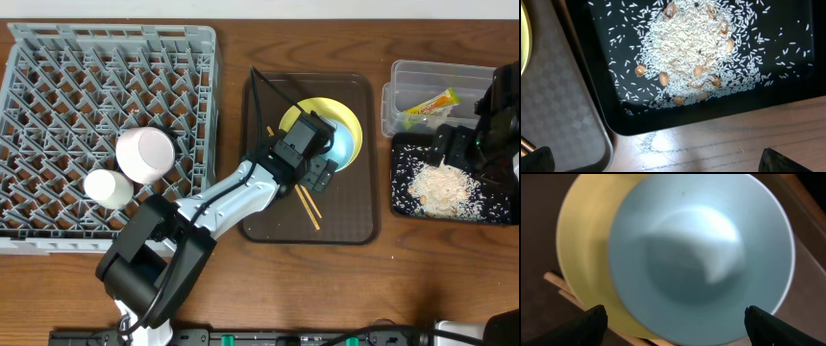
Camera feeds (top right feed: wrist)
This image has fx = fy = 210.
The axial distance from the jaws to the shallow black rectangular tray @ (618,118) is 16.2cm.
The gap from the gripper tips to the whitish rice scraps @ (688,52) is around 17.8cm.
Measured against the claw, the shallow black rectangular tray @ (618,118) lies left.
